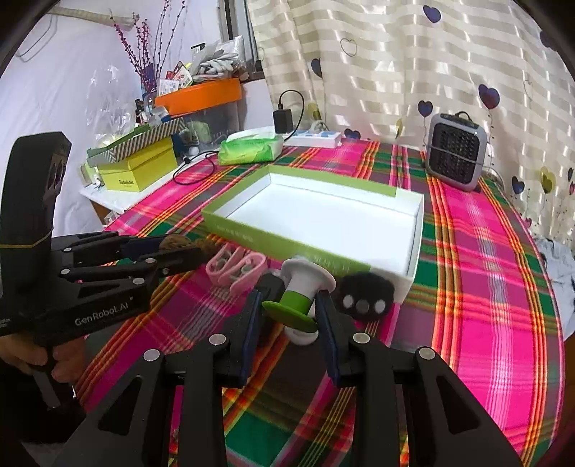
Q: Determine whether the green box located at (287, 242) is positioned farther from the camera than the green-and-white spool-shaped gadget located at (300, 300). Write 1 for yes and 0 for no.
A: 1
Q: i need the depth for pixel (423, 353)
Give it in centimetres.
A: approximately 6.2 centimetres
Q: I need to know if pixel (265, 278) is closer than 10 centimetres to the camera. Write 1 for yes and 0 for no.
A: 0
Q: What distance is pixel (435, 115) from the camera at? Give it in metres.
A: approximately 0.289 metres
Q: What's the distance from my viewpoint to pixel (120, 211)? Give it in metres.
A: approximately 0.405 metres
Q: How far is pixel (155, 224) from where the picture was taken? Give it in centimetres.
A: approximately 31.9 centimetres
